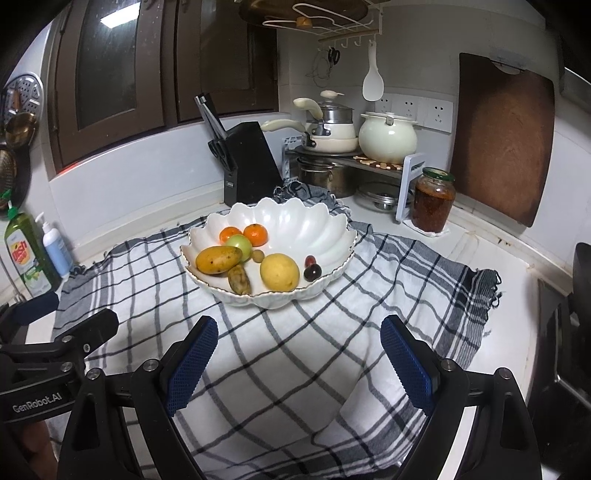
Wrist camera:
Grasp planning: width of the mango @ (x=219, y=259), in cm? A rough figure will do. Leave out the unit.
4

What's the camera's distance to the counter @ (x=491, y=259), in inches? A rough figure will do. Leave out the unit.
16

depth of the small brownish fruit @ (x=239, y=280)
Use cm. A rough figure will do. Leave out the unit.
31

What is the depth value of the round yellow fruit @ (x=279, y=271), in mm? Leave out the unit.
306

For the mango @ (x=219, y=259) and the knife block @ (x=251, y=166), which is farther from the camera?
knife block

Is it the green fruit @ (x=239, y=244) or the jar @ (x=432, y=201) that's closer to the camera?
green fruit

